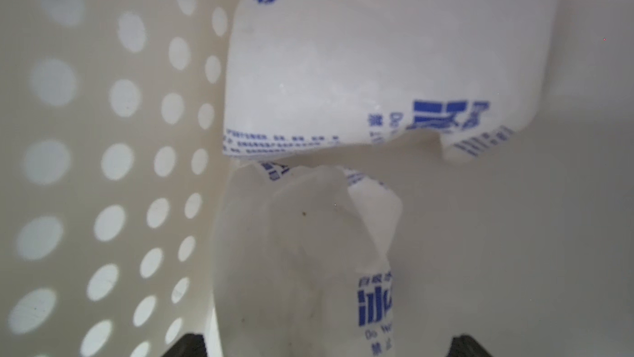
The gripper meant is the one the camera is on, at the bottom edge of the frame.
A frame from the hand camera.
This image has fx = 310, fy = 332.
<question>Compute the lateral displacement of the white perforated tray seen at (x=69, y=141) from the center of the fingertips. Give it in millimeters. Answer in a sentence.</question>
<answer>The horizontal offset in the image from the tool tip to the white perforated tray seen at (x=69, y=141) is 57 mm left.</answer>
